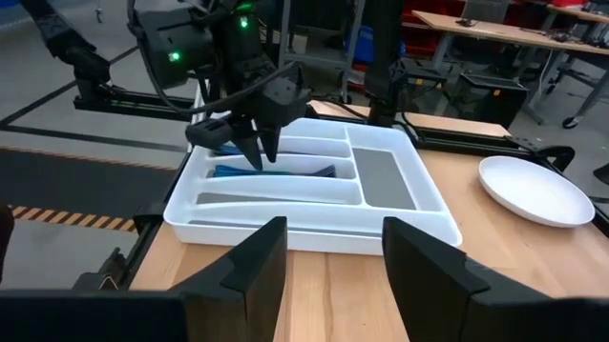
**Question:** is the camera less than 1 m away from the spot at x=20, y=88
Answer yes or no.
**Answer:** No.

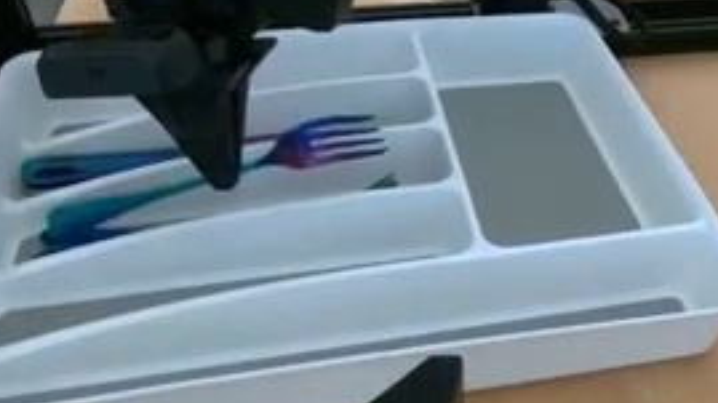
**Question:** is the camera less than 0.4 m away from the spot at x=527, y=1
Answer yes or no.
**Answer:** No.

